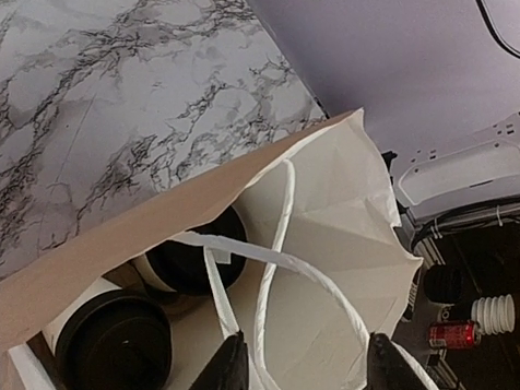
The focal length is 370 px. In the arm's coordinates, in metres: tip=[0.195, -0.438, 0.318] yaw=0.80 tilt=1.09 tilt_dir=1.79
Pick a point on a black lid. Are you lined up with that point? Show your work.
Black lid: at (114, 352)
Going straight down, the gripper lands at: (125, 321)
Gap right in the image ~ -0.005 m
Gap up in the image ~ -0.020 m
Image right, in the arm's axes = (cos(yaw), sin(yaw)) = (cos(0.80), sin(0.80)) = (0.697, 0.717)
Image up, in the arm's axes = (-sin(yaw), cos(yaw)) = (-0.717, 0.697)
Move = gap right * image right + gap up * image up = -0.005 * (0.697, 0.717) + (-0.020) * (-0.717, 0.697) = (0.011, -0.018) m
New position = tip + move = (0.195, -0.438) + (0.011, -0.018) = (0.206, -0.456) m
Length of the move = sqrt(0.011**2 + (-0.018)**2) = 0.021 m
Lined up (within 0.02 m)? 0.021 >= 0.02, so no
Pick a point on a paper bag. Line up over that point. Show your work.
Paper bag: at (344, 212)
Going straight down, the gripper lands at: (125, 321)
Gap right in the image ~ 0.113 m
Gap up in the image ~ 0.078 m
Image right, in the arm's axes = (cos(yaw), sin(yaw)) = (cos(0.80), sin(0.80)) = (0.697, 0.717)
Image up, in the arm's axes = (-sin(yaw), cos(yaw)) = (-0.717, 0.697)
Move = gap right * image right + gap up * image up = 0.113 * (0.697, 0.717) + 0.078 * (-0.717, 0.697) = (0.023, 0.135) m
New position = tip + move = (0.195, -0.438) + (0.023, 0.135) = (0.218, -0.303) m
Length of the move = sqrt(0.023**2 + 0.135**2) = 0.137 m
Lined up already (within 0.02 m)? 0.137 >= 0.02, so no
